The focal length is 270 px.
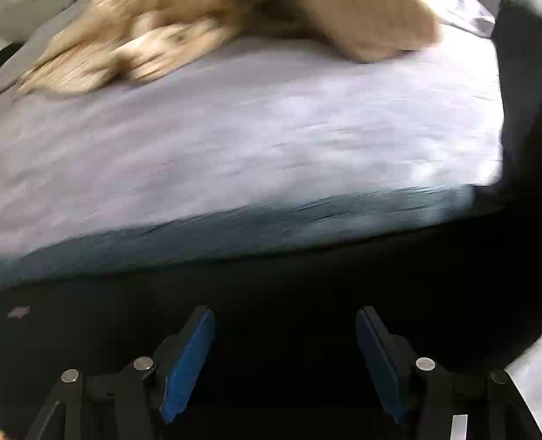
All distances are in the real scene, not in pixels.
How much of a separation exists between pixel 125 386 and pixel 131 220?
0.173m

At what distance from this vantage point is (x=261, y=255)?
177 millimetres

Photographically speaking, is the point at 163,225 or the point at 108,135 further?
the point at 108,135

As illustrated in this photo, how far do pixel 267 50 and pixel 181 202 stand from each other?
23.7 cm

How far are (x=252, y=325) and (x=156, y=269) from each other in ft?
0.248

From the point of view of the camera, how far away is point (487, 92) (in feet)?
0.864

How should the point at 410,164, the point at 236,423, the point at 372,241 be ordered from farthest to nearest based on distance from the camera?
the point at 410,164 → the point at 372,241 → the point at 236,423

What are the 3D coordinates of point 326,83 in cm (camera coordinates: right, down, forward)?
(5.7, -14.8, 26.0)

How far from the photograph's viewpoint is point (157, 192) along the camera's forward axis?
0.711 ft

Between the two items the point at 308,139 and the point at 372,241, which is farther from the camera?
the point at 308,139

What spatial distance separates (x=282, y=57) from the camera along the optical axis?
293 mm

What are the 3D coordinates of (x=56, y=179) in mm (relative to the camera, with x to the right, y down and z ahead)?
(-233, -49, 223)

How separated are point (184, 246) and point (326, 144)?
14.3cm

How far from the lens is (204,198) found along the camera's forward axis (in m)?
0.213

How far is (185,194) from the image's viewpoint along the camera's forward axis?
215 millimetres

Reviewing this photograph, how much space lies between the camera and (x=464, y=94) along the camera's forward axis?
0.834 feet

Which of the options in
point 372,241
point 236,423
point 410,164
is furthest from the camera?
point 410,164

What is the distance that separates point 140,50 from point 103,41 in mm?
238

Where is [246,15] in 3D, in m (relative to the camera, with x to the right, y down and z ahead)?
(-0.039, -0.296, 0.304)

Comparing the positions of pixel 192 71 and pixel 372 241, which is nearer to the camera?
pixel 372 241

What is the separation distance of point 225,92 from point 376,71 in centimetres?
18.4

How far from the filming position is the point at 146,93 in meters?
0.271

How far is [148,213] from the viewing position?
210 mm
